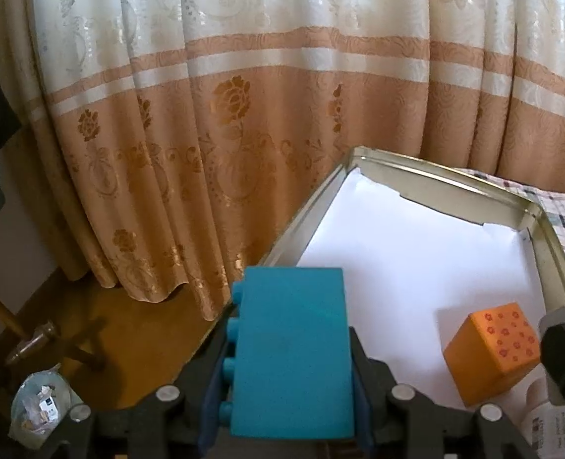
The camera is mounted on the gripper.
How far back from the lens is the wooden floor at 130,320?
89 cm.
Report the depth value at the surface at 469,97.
35 cm.
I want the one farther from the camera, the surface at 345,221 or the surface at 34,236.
The surface at 34,236.
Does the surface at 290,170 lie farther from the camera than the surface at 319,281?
Yes.
